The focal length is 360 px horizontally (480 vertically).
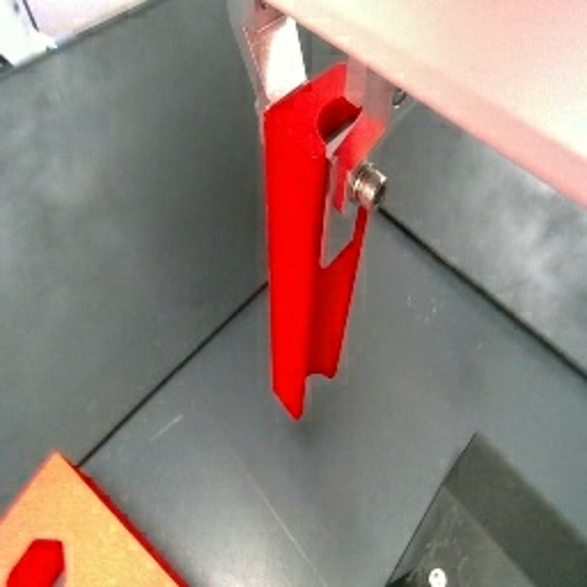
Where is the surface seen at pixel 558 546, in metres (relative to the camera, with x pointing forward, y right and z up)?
(0.232, 0.176, -0.122)

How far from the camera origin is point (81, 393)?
283 mm

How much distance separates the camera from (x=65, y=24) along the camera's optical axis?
2.195 feet

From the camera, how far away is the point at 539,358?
32.3 cm

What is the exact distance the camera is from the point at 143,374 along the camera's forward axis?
1.002 feet

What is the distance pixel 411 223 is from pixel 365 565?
0.833ft

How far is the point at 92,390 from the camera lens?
0.941 feet

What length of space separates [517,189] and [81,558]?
0.41 metres

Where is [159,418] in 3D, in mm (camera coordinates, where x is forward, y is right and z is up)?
(307, -109, -79)

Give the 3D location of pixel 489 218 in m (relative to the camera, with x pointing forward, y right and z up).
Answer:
(0.345, 0.196, 0.056)

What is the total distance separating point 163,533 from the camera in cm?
26.7

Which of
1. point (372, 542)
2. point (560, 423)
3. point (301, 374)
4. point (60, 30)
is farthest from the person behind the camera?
point (60, 30)

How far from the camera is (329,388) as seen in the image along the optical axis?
0.32 metres

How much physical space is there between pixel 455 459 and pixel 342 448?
90 mm

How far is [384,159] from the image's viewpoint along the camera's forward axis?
1.319 feet

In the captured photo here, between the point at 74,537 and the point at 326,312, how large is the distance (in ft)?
0.62

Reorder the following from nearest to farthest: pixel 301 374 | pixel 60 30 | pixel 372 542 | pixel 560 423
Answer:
pixel 301 374
pixel 372 542
pixel 560 423
pixel 60 30

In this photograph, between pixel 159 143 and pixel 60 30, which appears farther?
pixel 60 30

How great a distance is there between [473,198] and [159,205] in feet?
0.98

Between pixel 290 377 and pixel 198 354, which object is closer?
pixel 290 377

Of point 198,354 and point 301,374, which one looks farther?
point 198,354

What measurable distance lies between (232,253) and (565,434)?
307mm

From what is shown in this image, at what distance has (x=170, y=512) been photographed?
0.896 feet
